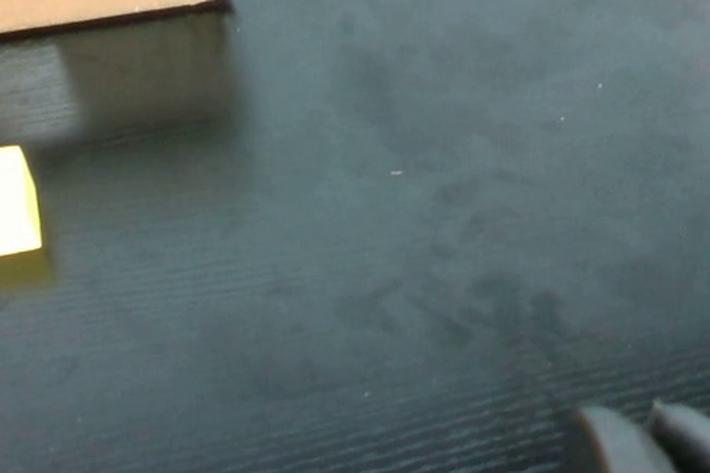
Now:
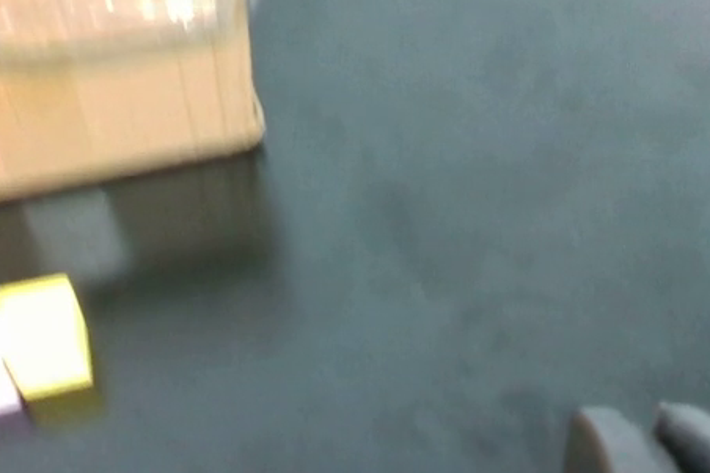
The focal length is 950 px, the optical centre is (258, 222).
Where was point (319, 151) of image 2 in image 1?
[295, 13]
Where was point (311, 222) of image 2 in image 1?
[284, 90]
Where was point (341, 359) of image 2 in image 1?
[311, 236]
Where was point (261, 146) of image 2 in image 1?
[231, 1]
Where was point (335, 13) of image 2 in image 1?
out of view
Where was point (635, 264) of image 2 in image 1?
[623, 150]
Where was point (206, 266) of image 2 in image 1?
[169, 131]
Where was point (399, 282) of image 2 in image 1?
[376, 158]
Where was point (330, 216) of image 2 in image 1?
[305, 84]
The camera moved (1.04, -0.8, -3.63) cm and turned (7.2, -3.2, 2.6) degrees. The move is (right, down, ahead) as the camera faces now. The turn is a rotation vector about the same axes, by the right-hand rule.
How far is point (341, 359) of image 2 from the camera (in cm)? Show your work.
In image 1: (311, 236)
Lens distortion: small
Corrected for the turn = (311, 236) rotated by (-7.2, 3.2, -2.6) degrees = (369, 353)
Shift in x = 369 - 341 = 28 px
Pixels from centre = 369 - 258 = 111 px
Depth = (focal length * move right - pixels from centre * move ahead) / shift = (950 * 1.04 - 111 * (-3.63)) / 28 = (988 - (-402.93)) / 28 = 1390.93 / 28 = 49.7 cm
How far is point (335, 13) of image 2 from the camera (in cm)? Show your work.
In image 1: out of view, so can't triangulate
Depth by eye ≈ 67.2 cm
